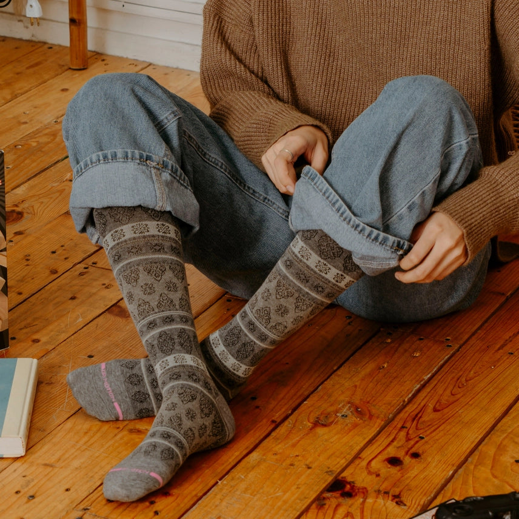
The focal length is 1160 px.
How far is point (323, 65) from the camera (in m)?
1.767
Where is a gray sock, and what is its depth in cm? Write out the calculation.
Position in the image: (164, 348)
Endpoints: (145, 210), (171, 476)
Size in pixels = √((171 - 145)² + (476 - 210)²) = 267 px
Actual size ≈ 34.2 cm
Distance = focal length × actual size / size in pixels = 1160 × 34.2 / 267 = 148.6 cm
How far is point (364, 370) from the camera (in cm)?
169.0
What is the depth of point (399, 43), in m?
1.724
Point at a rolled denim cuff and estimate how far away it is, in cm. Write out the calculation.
Position in the image: (130, 187)
Endpoints: (72, 186), (191, 190)
Size in pixels = √((191 - 72)² + (190 - 186)²) = 119 px
Actual size ≈ 15.4 cm
Distance = focal length × actual size / size in pixels = 1160 × 15.4 / 119 = 150.1 cm
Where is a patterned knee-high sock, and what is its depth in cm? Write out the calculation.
Position in the image: (233, 342)
Endpoints: (93, 415), (350, 259)
Size in pixels = √((350 - 93)² + (415 - 259)²) = 301 px
Actual size ≈ 39.6 cm
Distance = focal length × actual size / size in pixels = 1160 × 39.6 / 301 = 152.6 cm
